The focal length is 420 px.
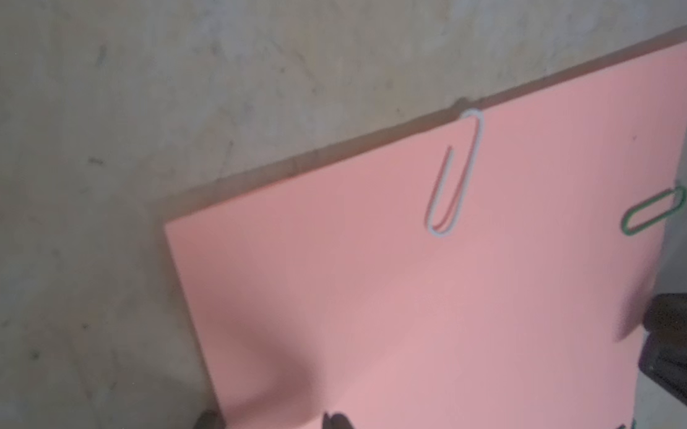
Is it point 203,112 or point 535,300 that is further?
point 535,300

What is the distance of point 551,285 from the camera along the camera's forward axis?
5.21 inches

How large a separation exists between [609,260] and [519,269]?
0.127ft

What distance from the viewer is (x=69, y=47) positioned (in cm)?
5.3

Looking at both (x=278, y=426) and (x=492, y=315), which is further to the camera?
(x=492, y=315)

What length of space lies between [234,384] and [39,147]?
0.191 feet

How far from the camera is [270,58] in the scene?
70mm

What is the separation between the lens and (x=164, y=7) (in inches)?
2.31

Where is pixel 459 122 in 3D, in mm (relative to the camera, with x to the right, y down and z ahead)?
(24, -19, 96)

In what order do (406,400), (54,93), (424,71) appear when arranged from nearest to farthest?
1. (54,93)
2. (424,71)
3. (406,400)

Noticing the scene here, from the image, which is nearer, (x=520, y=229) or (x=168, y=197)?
(x=168, y=197)

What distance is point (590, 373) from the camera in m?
0.162

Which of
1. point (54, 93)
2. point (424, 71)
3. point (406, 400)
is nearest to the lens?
point (54, 93)

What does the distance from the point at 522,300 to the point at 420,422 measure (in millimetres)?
42

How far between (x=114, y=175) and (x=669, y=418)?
244 mm

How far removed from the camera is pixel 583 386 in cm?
16.3

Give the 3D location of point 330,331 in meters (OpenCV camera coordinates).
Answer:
(-0.004, 0.024, 0.095)

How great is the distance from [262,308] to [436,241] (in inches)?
1.71

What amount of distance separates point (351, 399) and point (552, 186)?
71mm

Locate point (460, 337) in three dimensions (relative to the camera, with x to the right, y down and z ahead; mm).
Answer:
(29, 30, 119)

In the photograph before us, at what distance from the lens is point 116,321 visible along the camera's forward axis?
70 mm

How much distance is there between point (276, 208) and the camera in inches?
3.11

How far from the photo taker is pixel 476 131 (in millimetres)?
100
